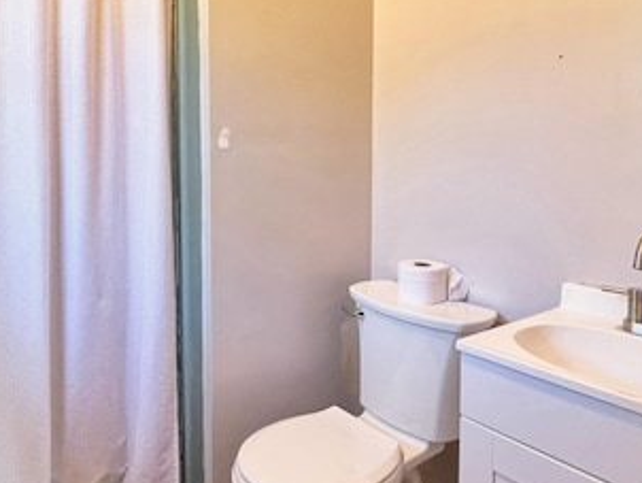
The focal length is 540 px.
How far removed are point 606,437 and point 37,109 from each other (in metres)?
1.39

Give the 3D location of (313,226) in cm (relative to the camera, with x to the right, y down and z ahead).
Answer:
(-4, -6, 178)

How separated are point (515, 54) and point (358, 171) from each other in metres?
0.62

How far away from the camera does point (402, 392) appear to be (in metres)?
1.54

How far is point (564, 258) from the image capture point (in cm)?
146

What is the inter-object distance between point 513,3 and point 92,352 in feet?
4.90

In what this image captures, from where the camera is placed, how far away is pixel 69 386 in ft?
4.85

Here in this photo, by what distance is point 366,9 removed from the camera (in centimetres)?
179

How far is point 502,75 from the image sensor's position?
150cm

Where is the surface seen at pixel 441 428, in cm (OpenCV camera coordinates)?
(30, 48, 152)

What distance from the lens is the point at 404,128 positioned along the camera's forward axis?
5.80ft

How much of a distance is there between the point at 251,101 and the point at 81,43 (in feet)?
1.65

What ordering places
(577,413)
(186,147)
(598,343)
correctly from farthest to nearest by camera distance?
1. (186,147)
2. (598,343)
3. (577,413)

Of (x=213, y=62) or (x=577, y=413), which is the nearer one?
(x=577, y=413)

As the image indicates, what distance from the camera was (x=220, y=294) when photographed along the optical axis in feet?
5.25

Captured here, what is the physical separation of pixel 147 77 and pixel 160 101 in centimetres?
7

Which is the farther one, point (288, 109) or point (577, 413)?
point (288, 109)

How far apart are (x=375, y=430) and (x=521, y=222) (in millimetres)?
691

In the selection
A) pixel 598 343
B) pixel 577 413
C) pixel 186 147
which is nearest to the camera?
pixel 577 413

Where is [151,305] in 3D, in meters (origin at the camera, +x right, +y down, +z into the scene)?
(-0.50, 0.18, 1.53)

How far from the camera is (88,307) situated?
4.80 feet

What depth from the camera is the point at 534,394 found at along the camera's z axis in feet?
3.58
